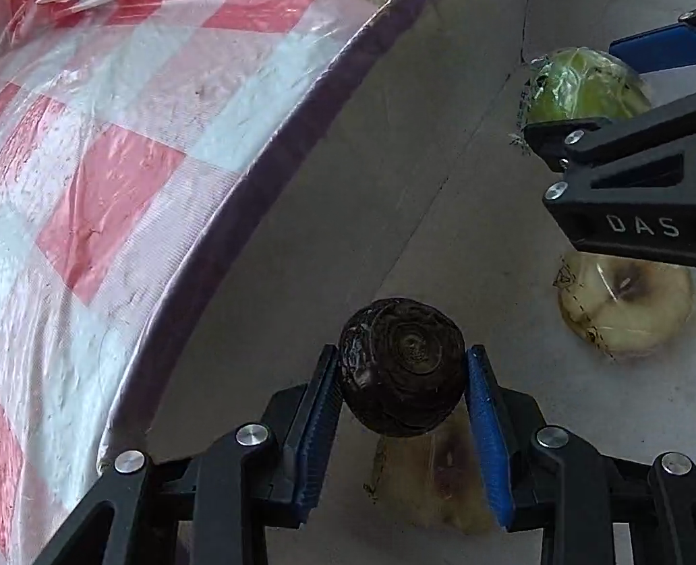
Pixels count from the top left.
Quick one: depth of the spot at (293, 451), in millimetres? 78 millimetres.
Check whether the distance from the camera to the spot at (183, 118) is below 80 millimetres. Write 1 for yes and 0 for no. 0
If I drew a straight line from the spot at (407, 83) to the spot at (477, 383), how long would it be, in millimetres? 112 millimetres.
Work out whether the spot at (407, 83) or the spot at (390, 417) is the more distant one. The spot at (407, 83).
Find the distance between the spot at (477, 383) and the camera. I need it in millimetres. 99 millimetres.
